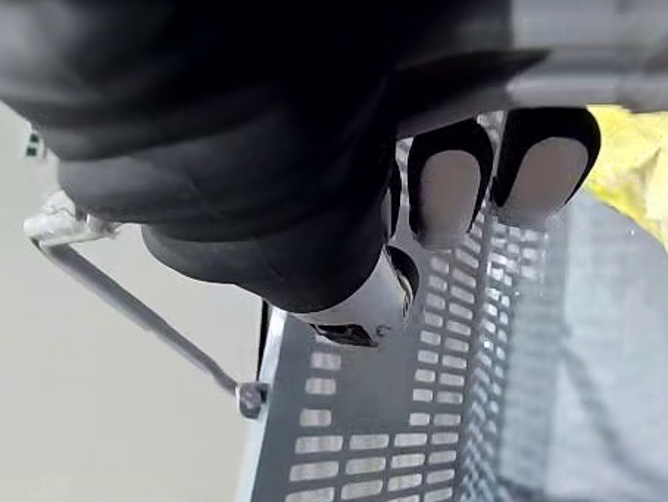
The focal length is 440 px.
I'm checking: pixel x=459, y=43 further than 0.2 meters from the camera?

Nope.

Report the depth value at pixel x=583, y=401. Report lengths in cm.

27.4 centimeters, roughly.

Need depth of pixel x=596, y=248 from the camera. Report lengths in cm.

Somewhere near 30.2 centimeters.

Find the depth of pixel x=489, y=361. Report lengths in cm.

The depth is 31.9 centimeters.

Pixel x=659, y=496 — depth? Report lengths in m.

0.238 meters from the camera.

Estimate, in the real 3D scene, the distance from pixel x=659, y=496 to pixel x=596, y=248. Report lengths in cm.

Best guess: 16.1 centimeters.

